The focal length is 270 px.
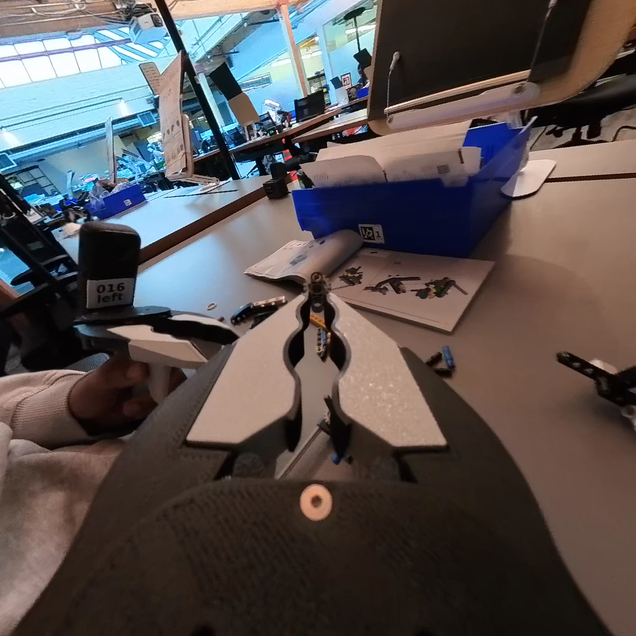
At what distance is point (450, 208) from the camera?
0.297m

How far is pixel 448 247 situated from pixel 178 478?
361 millimetres

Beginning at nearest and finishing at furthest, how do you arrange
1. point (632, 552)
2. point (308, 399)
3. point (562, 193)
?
point (632, 552) < point (308, 399) < point (562, 193)

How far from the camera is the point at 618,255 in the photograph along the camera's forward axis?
0.872ft

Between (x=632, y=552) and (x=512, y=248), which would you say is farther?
(x=512, y=248)

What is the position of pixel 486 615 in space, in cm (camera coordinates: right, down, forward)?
(2.4, 4.2, 3.8)

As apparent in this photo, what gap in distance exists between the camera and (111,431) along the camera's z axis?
0.861 feet

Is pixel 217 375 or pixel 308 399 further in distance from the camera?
pixel 308 399

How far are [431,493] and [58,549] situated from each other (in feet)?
0.815

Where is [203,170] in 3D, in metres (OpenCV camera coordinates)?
(-1.798, -2.320, 4.204)

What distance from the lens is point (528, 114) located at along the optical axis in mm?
1715

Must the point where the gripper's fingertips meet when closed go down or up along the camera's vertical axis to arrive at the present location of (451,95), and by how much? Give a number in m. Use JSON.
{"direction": "up", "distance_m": 0.307}

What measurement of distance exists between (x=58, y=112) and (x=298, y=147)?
15.372 ft

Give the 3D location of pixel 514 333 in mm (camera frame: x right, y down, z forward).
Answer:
(172, 13, 234)

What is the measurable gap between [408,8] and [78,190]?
487.7 cm

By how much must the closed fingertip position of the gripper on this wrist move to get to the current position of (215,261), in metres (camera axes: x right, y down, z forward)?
(-0.225, -0.110, 0.435)

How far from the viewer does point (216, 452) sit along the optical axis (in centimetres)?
6.2

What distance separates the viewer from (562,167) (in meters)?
0.450

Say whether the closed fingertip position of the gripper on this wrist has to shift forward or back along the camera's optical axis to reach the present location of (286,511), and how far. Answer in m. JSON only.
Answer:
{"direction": "back", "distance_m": 0.104}

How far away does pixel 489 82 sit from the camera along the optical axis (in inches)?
13.80

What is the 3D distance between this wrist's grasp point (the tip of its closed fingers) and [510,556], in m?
0.125

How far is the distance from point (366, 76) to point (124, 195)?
3.977 meters

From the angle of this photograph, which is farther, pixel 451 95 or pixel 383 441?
pixel 451 95

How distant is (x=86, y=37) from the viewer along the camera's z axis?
4453mm

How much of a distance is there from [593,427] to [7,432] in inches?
16.32

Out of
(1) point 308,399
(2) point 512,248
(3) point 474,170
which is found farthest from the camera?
(2) point 512,248

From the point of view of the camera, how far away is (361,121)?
1.787m
